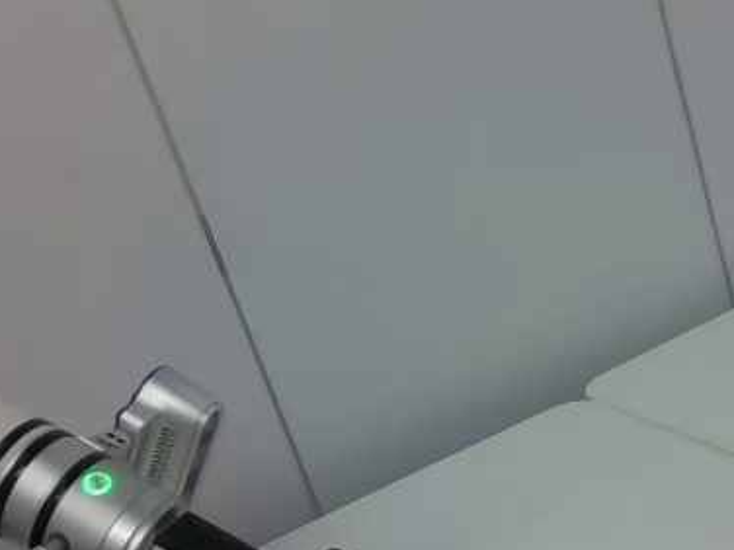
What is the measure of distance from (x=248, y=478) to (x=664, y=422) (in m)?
0.31

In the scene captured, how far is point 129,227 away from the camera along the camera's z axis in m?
0.83

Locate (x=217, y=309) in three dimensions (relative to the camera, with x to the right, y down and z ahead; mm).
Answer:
(-107, 25, 861)

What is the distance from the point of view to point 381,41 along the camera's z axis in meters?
0.85

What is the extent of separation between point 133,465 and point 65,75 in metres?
0.34

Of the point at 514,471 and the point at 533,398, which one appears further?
the point at 533,398

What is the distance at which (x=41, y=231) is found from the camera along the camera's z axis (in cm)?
81.8

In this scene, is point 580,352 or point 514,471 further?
point 580,352

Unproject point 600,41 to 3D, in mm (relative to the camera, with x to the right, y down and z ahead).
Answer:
(177, -177, 899)

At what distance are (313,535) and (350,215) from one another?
0.23 m

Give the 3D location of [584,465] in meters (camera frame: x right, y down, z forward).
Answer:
(0.144, 0.126, 0.769)

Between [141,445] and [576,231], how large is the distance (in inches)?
18.50

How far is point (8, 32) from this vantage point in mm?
789

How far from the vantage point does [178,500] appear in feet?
1.78

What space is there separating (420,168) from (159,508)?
420mm

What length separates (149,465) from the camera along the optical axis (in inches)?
21.95

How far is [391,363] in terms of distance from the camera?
0.90 m

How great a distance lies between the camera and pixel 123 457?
0.55 m

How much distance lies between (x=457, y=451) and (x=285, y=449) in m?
0.14

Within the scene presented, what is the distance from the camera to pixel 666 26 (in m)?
0.91
